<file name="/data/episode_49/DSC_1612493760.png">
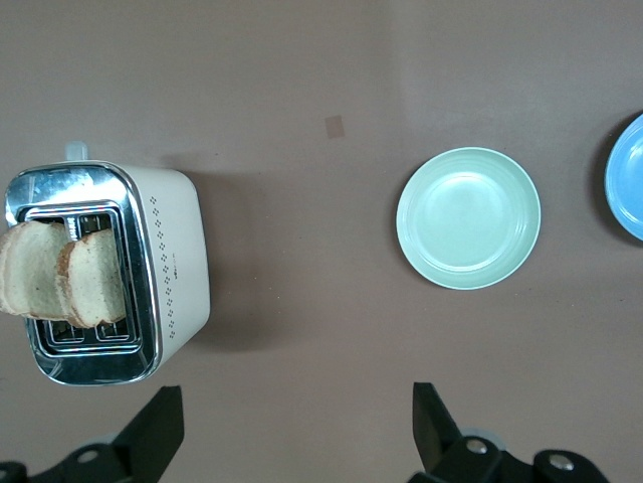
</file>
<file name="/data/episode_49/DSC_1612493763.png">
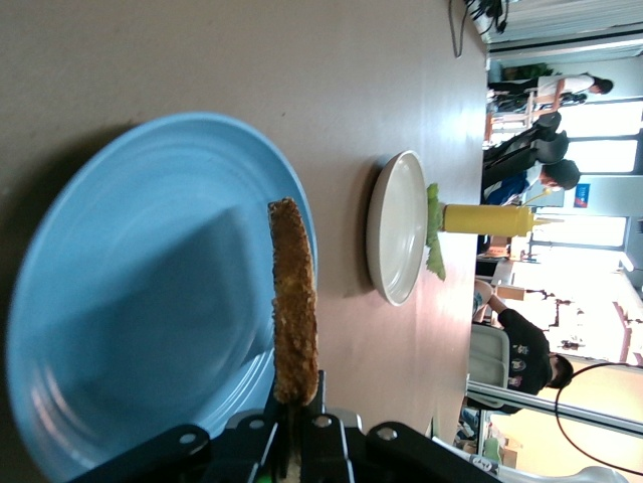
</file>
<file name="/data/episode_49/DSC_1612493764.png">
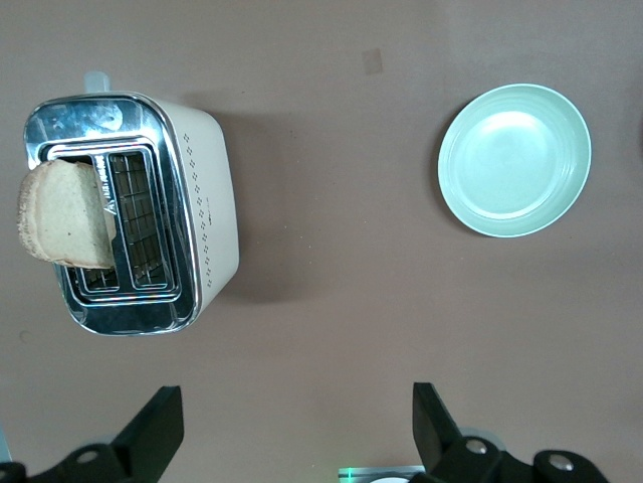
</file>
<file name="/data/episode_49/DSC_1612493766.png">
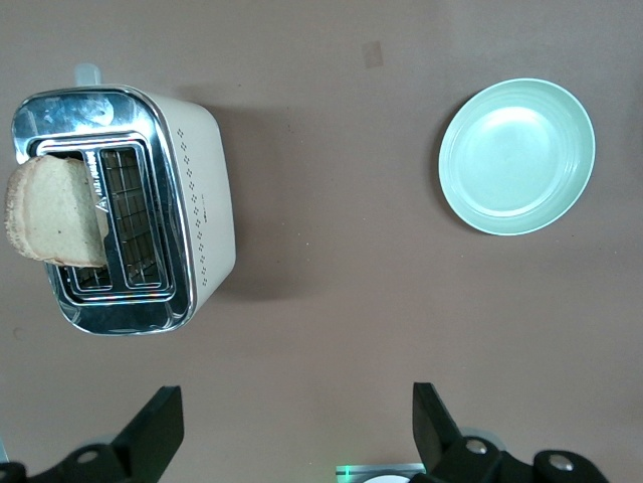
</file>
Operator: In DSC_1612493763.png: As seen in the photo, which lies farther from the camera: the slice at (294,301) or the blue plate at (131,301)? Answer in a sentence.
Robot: Measured from the camera, the farther of the slice at (294,301) and the blue plate at (131,301) is the blue plate.
